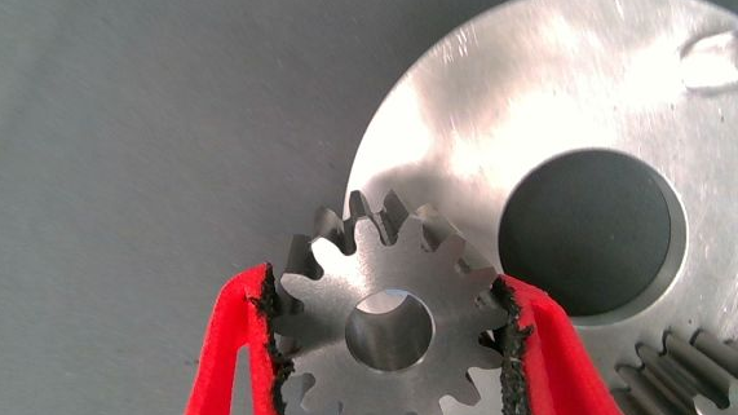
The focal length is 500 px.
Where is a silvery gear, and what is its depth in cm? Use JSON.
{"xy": [337, 348], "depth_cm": 8.5}
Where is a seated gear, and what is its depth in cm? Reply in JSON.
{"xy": [674, 380], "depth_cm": 12.4}
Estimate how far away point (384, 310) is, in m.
0.097
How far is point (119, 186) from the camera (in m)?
0.154
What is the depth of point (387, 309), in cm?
9.7
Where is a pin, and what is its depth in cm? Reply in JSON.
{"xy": [712, 63], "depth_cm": 11.7}
